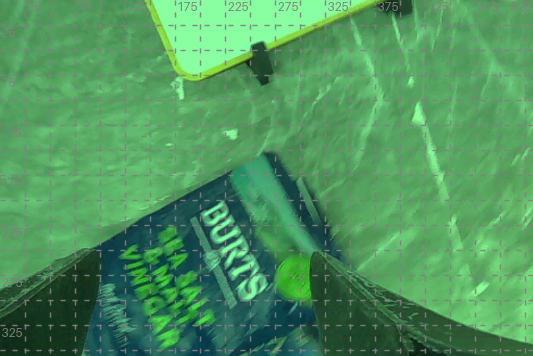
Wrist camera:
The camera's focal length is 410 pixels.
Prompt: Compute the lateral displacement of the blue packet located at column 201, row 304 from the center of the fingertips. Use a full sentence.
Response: I need to move sideways to line up with the blue packet located at column 201, row 304, and the move is 1.4 centimetres left.

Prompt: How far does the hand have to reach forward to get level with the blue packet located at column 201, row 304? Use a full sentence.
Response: Depth-wise, along the approach, the blue packet located at column 201, row 304 lies in front of the fingers by 4.9 centimetres.

